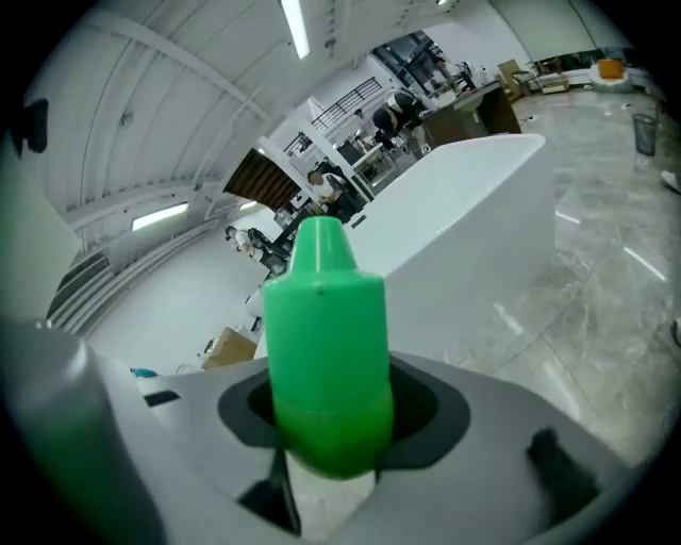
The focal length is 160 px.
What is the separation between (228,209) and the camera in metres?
4.122

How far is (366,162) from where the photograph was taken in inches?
115.43

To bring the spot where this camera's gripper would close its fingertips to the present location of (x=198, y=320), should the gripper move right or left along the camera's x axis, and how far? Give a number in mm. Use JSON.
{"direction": "left", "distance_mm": 2821}

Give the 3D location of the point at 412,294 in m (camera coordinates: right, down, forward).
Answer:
(0.200, 0.061, 0.451)

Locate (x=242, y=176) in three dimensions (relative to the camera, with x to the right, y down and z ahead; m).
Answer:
(-2.640, -2.516, 3.367)

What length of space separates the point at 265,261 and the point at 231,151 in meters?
2.601

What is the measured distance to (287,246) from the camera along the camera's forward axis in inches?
154.98

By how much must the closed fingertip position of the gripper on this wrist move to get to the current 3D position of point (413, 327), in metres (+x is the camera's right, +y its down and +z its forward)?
(0.251, 0.138, 0.422)

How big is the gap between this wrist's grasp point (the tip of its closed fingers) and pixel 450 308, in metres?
0.547

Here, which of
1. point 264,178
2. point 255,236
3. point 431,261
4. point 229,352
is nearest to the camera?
point 431,261

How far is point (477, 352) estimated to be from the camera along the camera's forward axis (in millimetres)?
547

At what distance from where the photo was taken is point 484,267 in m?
0.419

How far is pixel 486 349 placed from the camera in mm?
525

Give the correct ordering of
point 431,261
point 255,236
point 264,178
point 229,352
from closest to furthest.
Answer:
1. point 431,261
2. point 229,352
3. point 255,236
4. point 264,178

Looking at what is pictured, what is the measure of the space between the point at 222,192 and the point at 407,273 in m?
4.834

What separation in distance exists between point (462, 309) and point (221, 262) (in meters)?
4.890

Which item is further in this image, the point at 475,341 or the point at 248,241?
the point at 248,241

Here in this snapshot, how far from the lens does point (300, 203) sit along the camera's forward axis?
416.5cm

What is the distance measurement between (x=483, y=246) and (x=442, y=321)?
30.2cm

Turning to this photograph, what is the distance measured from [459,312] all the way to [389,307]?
292mm

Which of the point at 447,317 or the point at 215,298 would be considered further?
the point at 215,298

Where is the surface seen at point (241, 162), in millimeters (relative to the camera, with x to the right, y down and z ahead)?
(-2337, -2517, 2838)

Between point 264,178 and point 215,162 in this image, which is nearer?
point 215,162

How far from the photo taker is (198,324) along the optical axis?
2.384 metres

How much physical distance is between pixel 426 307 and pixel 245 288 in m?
4.444

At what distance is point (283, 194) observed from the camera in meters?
4.841

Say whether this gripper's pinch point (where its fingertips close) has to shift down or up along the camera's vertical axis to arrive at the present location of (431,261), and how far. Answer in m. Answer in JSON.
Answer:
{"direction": "up", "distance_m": 0.085}
